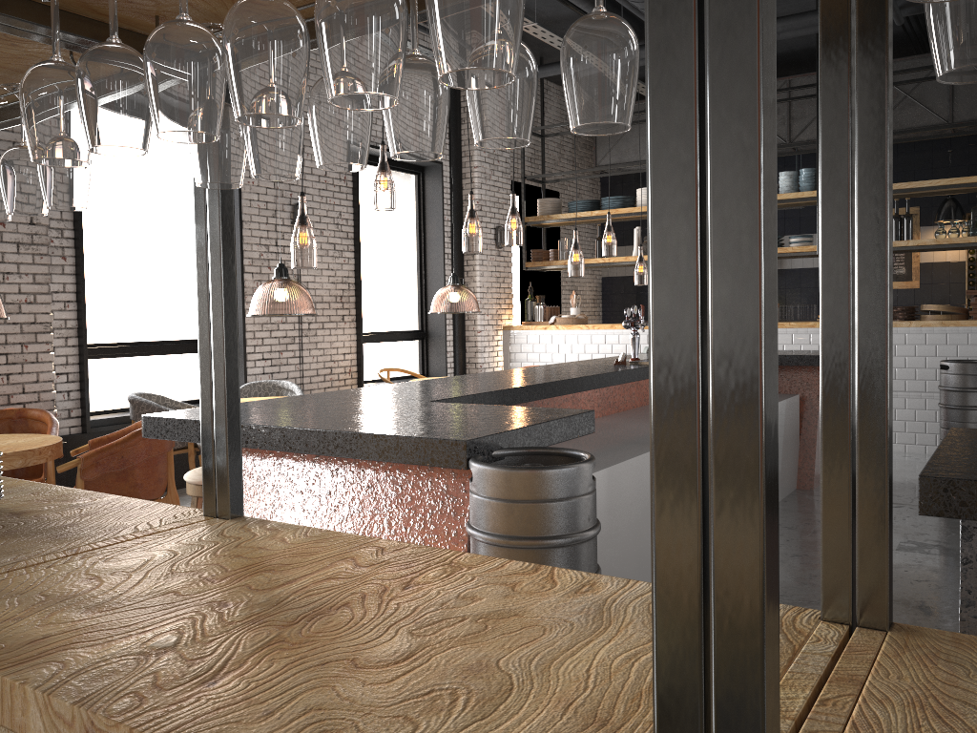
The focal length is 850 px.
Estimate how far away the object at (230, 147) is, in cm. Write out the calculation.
Opposite edges: (226, 67), (217, 188)
Physical span ≈ 21.1 cm
Apparent span = sqrt((226 - 217)^2 + (188 - 67)^2) = 121 px
Depth = focal length * physical span / apparent span = 850 * 21.1 / 121 = 148.2 cm
